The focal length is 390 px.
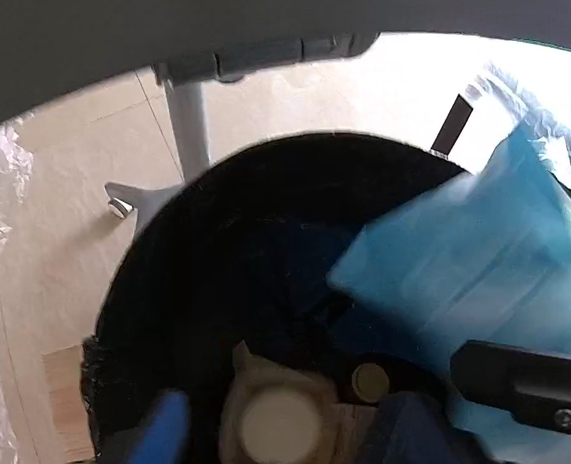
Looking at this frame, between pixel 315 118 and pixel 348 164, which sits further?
pixel 315 118

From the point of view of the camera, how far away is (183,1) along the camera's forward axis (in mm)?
45

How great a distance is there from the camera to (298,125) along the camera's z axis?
113.6 centimetres

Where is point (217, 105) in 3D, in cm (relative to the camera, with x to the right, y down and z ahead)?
(-21.0, -40.0, 115.6)

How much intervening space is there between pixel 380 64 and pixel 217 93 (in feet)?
2.124

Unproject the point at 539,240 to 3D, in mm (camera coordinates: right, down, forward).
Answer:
(81, -1, 106)

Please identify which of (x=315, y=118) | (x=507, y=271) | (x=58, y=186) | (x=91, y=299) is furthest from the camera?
(x=315, y=118)

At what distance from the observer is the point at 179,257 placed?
176 mm

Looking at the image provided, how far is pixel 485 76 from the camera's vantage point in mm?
467

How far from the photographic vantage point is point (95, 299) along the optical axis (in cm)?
80.7

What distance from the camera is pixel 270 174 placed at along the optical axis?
19.1 centimetres

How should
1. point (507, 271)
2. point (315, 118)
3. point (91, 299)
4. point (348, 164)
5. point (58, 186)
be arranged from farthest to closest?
point (315, 118), point (58, 186), point (91, 299), point (348, 164), point (507, 271)

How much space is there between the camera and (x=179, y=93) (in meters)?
0.535

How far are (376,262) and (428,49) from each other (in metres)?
1.729

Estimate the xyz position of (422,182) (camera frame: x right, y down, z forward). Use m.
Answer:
(0.072, -0.028, 0.198)

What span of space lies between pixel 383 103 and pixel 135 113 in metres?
0.809

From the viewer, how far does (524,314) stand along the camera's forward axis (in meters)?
0.097

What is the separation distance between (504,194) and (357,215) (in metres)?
0.112

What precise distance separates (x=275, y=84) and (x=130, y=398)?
1236mm

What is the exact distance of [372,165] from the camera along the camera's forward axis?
19.7 cm

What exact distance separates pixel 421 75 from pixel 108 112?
1.150 metres

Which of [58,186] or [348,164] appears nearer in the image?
[348,164]

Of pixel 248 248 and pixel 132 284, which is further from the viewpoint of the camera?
pixel 248 248
